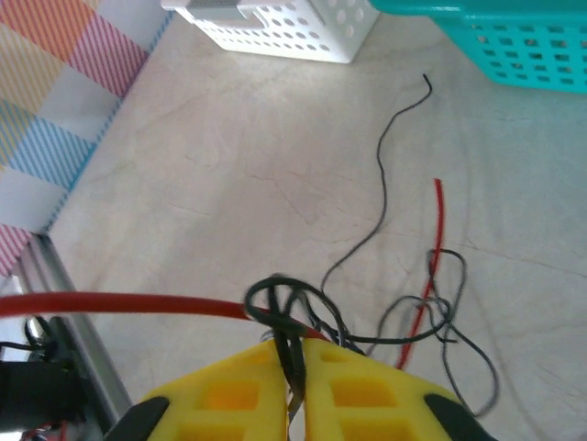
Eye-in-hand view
depth of the point at (112, 26)
a) 13.8 cm
b) 54.3 cm
c) 6.9 cm
d) 27.4 cm
b
Distance of the point at (550, 93) from camera < 9 cm?
a) No
b) Yes
a
Distance, the point at (582, 142) to the point at (527, 408)?
a) 52.1 cm
b) 102.1 cm
c) 26.6 cm
d) 13.6 cm
d
Tell me how far it is between the point at (529, 195) and the point at (481, 302).
a) 9.3 cm
b) 6.4 cm
c) 13.7 cm
b
If I drew a straight line from the point at (216, 218) to the point at (550, 93), how long would it be?
a) 26.1 cm
b) 5.0 cm
c) 15.0 cm
d) 8.6 cm
a
Tell me if the point at (529, 195) is nearer to the camera than 10 cm.
a) No
b) Yes
a
Let me know the depth of the point at (527, 408).
a) 16.5 cm
b) 36.2 cm
a
Say the depth of the point at (481, 302).
a) 7.4 cm
b) 11.9 cm
c) 4.6 cm
d) 19.0 cm
d
